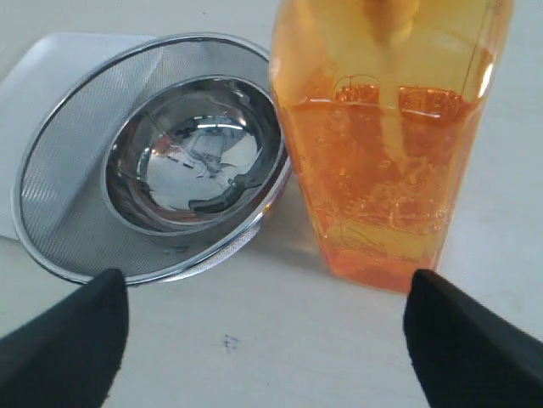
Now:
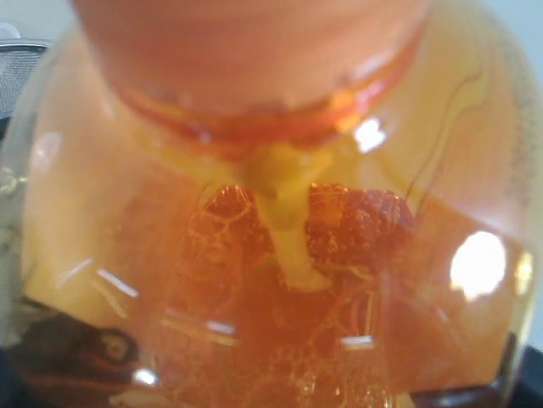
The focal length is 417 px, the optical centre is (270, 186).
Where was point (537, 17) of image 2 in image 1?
out of view
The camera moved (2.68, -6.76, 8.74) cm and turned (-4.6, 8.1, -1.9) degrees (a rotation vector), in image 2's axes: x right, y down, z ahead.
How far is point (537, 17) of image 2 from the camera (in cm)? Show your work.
Same point in image 1: out of view, so can't triangulate
Depth by eye ≈ 32.2 cm
